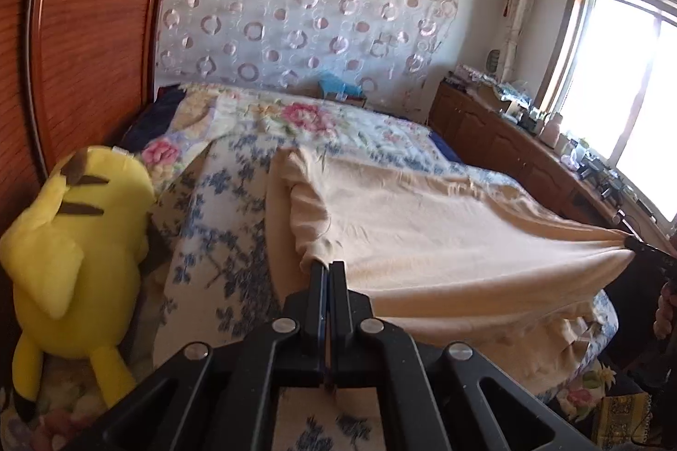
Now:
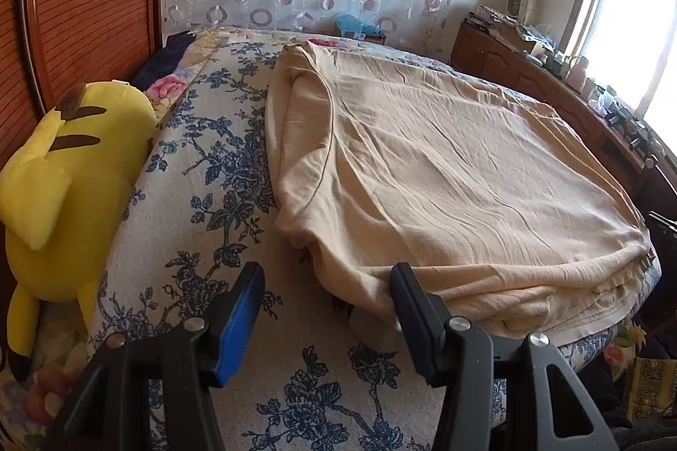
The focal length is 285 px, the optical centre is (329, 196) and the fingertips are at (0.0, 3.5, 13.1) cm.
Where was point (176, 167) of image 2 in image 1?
[197, 281]
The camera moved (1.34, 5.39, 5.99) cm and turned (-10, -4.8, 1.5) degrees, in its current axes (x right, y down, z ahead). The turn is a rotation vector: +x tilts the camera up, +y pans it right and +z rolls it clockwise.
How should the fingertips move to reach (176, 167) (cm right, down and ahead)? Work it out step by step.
Same point in image 1: (197, 281)
Lens distortion: too large to triangulate
Depth: about 17.2 cm
Right of the camera: about -10.4 cm
Down from the camera: about -2.0 cm
From the fingertips = (right, down, depth) - fingertips = (-10.4, -2.0, 17.2) - (0.0, 3.5, 13.1) = (-10.4, -5.5, 4.1) cm
Between the fingers? no
